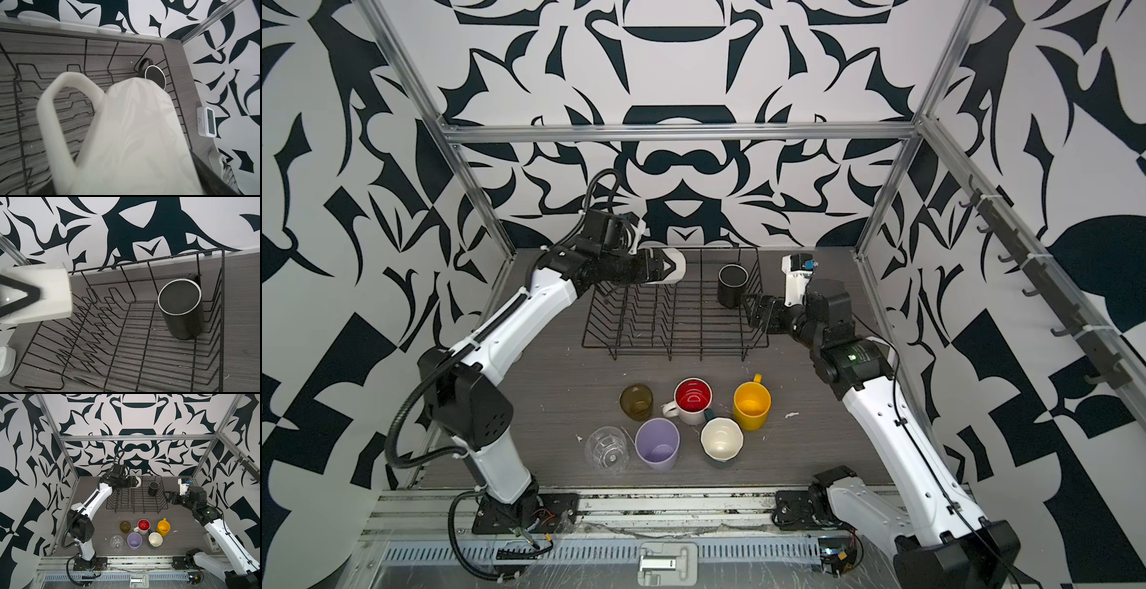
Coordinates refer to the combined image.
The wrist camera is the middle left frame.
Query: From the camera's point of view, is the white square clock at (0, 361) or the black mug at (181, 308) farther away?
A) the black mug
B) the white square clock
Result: B
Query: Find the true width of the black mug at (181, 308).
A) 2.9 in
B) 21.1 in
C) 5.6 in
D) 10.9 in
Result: A
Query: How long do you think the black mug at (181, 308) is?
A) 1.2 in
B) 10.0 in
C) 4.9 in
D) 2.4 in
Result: C
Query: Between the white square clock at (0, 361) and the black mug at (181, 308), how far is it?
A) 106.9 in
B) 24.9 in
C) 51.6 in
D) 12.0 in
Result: B
